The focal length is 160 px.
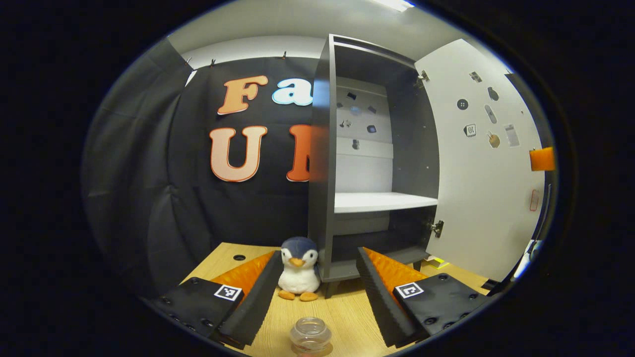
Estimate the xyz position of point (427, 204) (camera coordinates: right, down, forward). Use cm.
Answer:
(31.0, 7.3, 36.1)

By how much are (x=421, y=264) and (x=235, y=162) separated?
1.009m

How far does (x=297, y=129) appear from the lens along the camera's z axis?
717 mm

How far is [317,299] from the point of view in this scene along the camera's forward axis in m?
0.363

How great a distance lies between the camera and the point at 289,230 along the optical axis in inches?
29.68

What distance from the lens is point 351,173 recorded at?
62.1cm

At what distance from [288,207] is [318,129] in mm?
459

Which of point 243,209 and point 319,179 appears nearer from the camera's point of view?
point 319,179

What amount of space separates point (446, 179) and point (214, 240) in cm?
111.6

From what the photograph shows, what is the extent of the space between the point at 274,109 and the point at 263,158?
30.4 cm

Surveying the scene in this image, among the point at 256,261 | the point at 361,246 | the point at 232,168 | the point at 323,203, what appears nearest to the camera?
the point at 256,261

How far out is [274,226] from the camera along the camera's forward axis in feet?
2.435

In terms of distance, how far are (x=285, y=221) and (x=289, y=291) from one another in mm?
415

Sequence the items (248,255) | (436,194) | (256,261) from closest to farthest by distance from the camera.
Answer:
(256,261) < (436,194) < (248,255)

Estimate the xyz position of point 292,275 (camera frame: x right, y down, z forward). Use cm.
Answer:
(-6.5, 29.8, 36.2)

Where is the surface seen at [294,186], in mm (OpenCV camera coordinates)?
(-101, 29, 746)

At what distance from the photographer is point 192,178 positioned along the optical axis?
0.664 m

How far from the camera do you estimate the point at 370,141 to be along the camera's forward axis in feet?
2.075

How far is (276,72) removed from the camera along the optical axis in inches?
28.99

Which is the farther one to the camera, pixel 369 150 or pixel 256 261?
pixel 369 150

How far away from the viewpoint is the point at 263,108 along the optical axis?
0.720 m

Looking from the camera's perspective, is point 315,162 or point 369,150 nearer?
point 315,162

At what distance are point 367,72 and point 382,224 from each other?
2.543 ft
